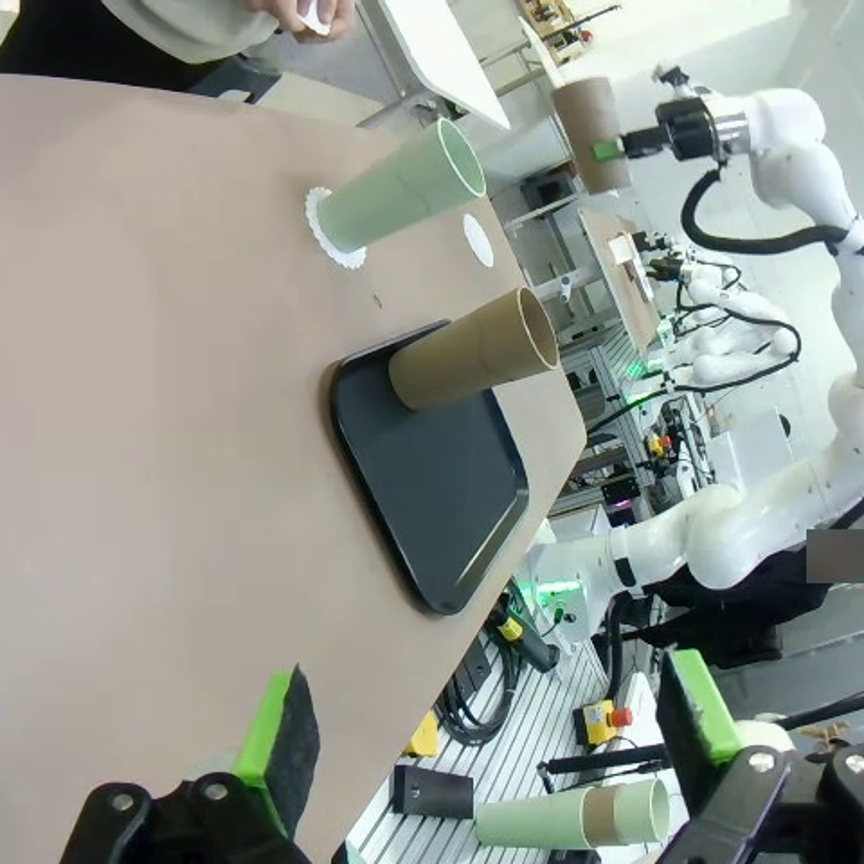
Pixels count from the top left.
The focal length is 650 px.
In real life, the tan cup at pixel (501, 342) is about 17 cm long.
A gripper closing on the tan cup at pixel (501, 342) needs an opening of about 7 cm.
